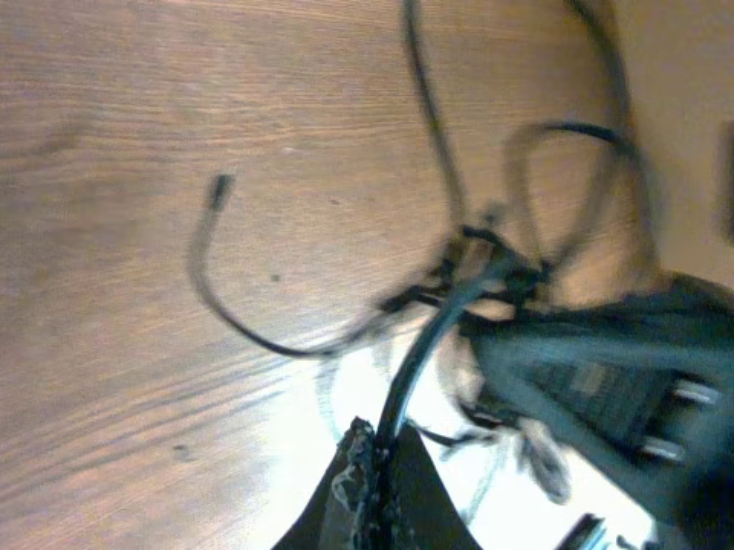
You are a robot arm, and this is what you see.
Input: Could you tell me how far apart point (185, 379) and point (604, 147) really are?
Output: 656 mm
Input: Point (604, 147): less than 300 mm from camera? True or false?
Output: false
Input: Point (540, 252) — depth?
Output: 580 mm
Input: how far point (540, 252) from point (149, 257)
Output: 434 mm
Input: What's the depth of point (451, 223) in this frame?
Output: 486 mm
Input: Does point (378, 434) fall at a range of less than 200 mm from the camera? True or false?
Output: true
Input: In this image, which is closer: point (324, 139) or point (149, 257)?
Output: point (149, 257)
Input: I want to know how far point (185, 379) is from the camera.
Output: 318 mm
